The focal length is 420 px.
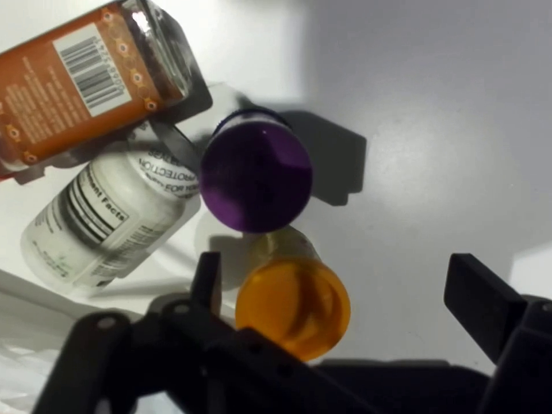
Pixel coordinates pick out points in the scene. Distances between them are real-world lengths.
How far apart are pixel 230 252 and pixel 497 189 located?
148mm

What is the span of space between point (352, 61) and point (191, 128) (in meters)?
0.084

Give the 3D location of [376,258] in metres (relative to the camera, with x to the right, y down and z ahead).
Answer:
(0.057, 0.029, 0.243)

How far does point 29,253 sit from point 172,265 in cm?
7.5

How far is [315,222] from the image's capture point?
23.2 cm

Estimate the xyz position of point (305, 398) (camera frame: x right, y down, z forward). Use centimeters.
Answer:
(0.5, 3.4, 7.5)

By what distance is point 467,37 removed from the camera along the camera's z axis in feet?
0.666

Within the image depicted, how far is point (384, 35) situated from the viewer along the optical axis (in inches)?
7.88

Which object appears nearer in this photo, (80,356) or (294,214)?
(80,356)

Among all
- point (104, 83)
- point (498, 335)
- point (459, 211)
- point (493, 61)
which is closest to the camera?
point (498, 335)

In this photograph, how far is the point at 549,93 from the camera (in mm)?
215

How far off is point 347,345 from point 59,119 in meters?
0.203

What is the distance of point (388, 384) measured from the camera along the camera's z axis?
0.297 ft

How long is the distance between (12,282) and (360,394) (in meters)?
0.222

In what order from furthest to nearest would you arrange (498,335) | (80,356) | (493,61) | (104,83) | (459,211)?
1. (459,211)
2. (493,61)
3. (104,83)
4. (498,335)
5. (80,356)

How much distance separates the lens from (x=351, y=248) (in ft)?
0.784

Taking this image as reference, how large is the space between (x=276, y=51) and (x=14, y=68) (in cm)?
11.0

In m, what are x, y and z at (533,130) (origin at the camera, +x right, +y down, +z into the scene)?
(0.131, -0.039, 0.221)

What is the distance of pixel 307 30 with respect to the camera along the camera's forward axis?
0.197 meters

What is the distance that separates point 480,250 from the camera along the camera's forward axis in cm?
24.5

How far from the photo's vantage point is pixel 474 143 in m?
0.222

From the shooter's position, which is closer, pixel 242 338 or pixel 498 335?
pixel 242 338

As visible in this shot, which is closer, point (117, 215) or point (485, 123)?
point (117, 215)
